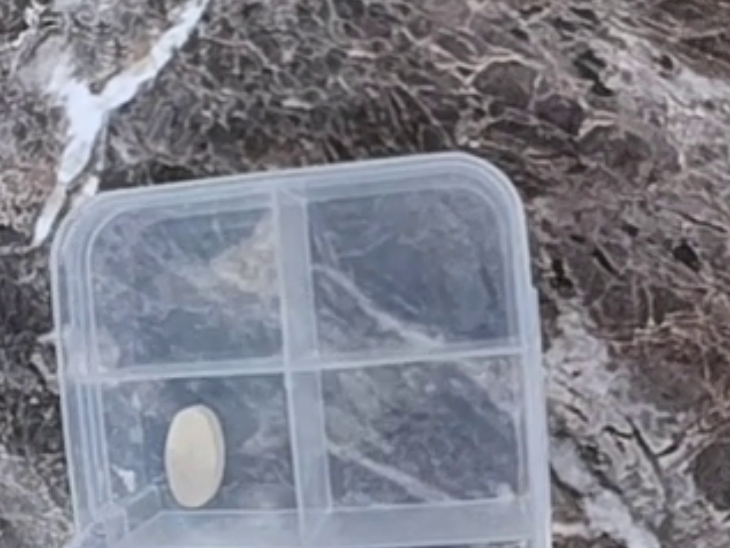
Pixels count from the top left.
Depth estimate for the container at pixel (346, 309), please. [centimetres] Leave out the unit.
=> 12.2
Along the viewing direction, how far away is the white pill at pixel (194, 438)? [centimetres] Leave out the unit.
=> 12.0
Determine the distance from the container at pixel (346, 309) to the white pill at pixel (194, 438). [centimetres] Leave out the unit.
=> 3.1
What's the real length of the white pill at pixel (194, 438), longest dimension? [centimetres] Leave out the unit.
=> 1.6
